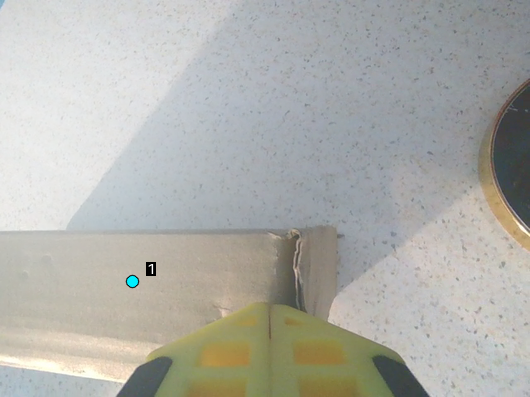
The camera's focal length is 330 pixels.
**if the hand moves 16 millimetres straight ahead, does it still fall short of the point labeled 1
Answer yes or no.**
yes

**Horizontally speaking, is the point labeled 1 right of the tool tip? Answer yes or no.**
no

